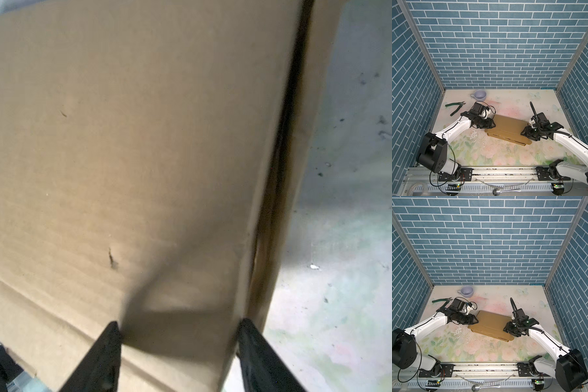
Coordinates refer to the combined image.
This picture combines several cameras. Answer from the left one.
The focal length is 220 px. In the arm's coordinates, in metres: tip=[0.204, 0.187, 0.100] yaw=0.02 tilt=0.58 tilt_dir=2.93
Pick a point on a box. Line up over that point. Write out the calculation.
Box: pixel (95, 153)
Where the gripper would land: (174, 331)
Gap right in the picture ≈ -0.048 m
Gap up in the picture ≈ 0.066 m
Picture right, in the arm's axes = (cos(yaw), sin(yaw)) = (cos(0.02), sin(0.02)) = (1.000, 0.020)
Picture up, in the arm's axes = (-sin(yaw), cos(yaw)) = (-0.020, 1.000)
Move = gap right × picture right + gap up × picture up = -0.048 × (1.000, 0.020) + 0.066 × (-0.020, 1.000) = (-0.049, 0.065) m
Target = tip + move = (0.204, 0.187) + (-0.049, 0.065) = (0.155, 0.252) m
Distance to move = √((-0.049)² + 0.065²) = 0.081 m
Lined up before moving (within 0.02 m)? 0.081 ≥ 0.02, so no
